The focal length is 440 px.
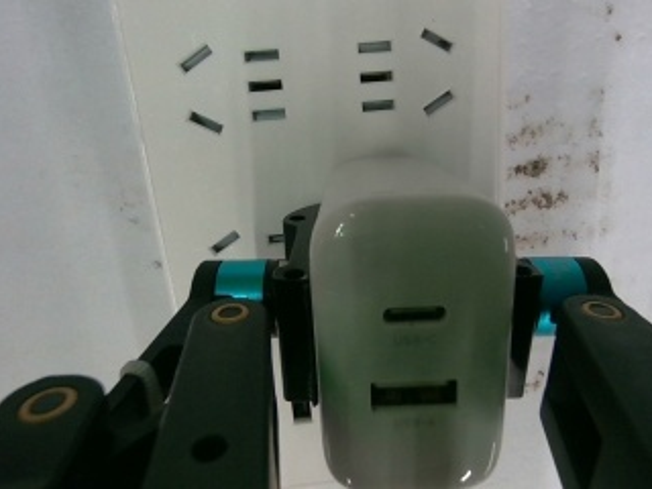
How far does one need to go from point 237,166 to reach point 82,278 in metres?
0.070

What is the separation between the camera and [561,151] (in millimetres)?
135

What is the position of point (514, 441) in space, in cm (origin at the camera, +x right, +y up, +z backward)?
(7.1, -7.4, -16.3)

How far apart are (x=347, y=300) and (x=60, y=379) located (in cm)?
4.2

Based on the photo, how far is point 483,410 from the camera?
0.073 m

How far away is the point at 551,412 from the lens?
74mm

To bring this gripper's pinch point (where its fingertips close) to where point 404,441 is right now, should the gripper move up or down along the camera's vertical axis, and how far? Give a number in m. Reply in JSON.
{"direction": "down", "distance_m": 0.027}

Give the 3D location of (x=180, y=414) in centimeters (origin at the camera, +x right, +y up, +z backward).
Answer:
(-1.8, -2.1, -5.5)

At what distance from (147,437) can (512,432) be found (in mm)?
145

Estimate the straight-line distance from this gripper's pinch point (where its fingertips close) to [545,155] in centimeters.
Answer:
6.8

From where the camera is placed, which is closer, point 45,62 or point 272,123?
point 272,123

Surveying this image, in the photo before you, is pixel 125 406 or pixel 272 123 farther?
pixel 272 123

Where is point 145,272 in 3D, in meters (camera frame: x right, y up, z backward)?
(-0.055, -0.008, -0.139)

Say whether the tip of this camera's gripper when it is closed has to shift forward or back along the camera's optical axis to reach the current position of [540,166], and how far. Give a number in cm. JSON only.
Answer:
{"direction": "forward", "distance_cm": 2.4}

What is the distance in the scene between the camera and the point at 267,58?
0.098 m

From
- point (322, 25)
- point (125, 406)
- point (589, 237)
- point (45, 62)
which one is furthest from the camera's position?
point (589, 237)

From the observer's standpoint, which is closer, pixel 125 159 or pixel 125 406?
pixel 125 406

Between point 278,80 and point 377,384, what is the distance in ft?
0.224

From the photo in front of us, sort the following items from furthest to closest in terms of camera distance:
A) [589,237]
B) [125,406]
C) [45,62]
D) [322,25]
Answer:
1. [589,237]
2. [45,62]
3. [322,25]
4. [125,406]

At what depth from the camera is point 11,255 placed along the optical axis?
0.136m

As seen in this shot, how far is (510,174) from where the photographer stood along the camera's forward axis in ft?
0.445

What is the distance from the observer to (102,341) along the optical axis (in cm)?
14.5

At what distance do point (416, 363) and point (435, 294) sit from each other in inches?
0.48

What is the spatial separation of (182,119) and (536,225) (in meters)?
0.111

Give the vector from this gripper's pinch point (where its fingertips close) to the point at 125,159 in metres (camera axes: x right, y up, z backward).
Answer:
(-0.072, 0.031, -0.018)

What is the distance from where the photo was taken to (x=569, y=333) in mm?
70

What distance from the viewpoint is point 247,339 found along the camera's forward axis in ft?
0.224
